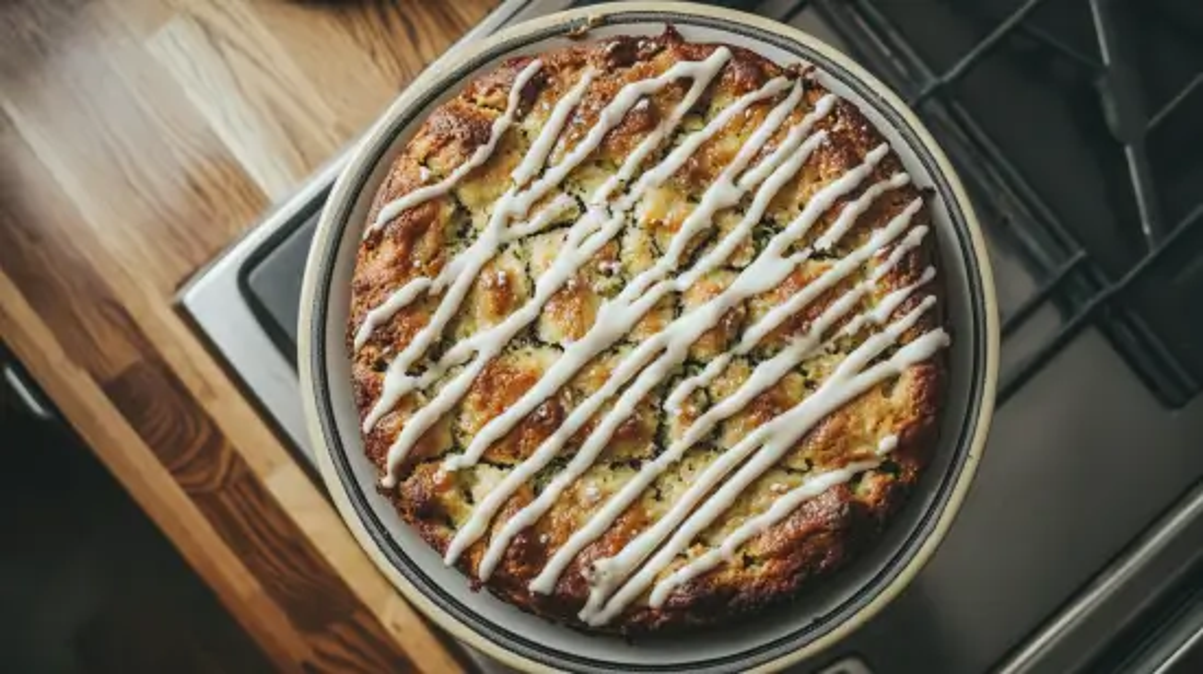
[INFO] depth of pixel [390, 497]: 0.87 m
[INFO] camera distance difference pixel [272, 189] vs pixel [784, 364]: 0.16 m
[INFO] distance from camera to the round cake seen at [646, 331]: 0.86 m
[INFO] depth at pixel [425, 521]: 0.86 m
